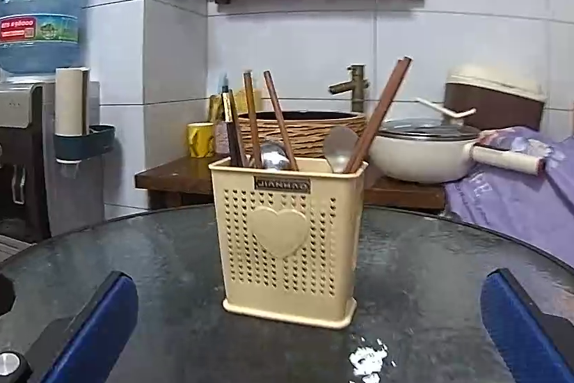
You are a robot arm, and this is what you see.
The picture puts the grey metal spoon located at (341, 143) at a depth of 41.2 centimetres.
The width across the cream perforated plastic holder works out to 13.6 centimetres.
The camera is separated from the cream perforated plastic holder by 38.9 centimetres.
